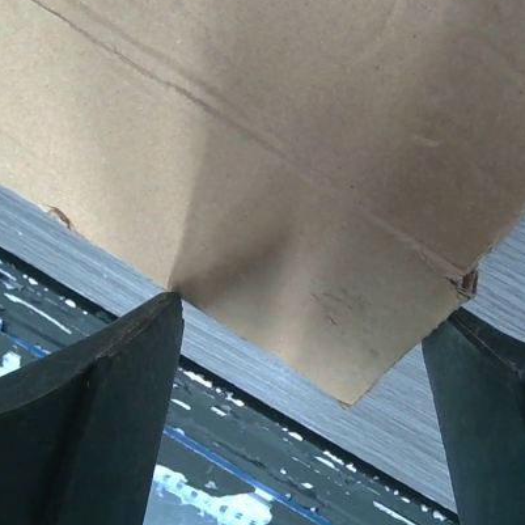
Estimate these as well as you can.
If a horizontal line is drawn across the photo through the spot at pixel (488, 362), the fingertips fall above it.
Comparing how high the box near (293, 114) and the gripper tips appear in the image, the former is higher.
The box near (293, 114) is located 2.6 inches from the end effector's fingertips.
